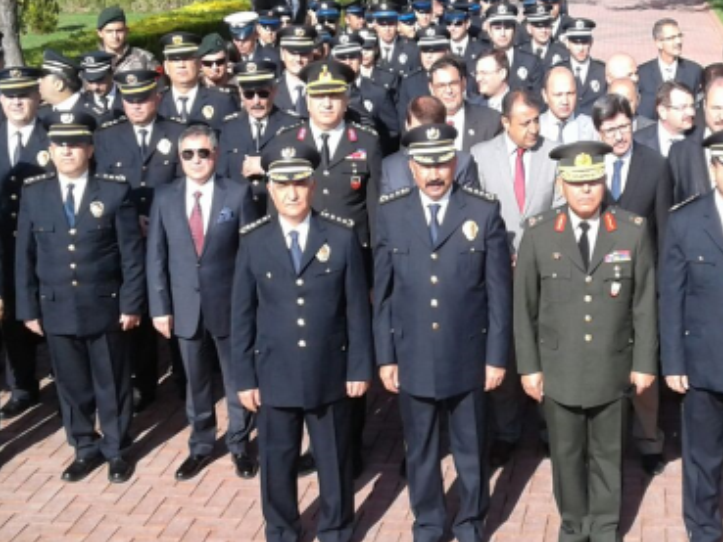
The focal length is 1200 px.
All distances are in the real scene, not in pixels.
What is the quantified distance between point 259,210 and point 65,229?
1.09 meters

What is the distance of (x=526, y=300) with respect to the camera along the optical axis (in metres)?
5.76

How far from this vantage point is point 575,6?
89.5ft

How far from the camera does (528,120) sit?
22.0 ft

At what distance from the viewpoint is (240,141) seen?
8435mm

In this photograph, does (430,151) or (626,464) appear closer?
(430,151)

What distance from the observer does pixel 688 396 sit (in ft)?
18.8

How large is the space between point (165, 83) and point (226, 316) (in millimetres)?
3740

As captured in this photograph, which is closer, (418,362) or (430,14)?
(418,362)

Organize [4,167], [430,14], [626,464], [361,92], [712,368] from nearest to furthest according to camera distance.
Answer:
[712,368] < [626,464] < [4,167] < [361,92] < [430,14]

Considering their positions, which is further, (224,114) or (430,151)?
(224,114)

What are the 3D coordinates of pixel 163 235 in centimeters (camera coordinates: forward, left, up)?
(705, 111, 21)

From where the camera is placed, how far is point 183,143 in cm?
677

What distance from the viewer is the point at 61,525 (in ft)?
22.3

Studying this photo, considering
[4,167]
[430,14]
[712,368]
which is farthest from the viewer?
[430,14]

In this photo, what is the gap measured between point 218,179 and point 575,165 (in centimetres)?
234

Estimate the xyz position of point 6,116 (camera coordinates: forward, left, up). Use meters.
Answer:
(8.32, 2.33, 1.04)

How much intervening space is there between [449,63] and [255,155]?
1.48 metres

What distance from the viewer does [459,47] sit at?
1171 centimetres

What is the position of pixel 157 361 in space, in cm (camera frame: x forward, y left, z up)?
(868, 140, -62)

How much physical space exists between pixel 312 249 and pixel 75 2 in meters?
25.7

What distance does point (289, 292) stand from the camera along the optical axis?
5930mm

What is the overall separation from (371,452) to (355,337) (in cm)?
160
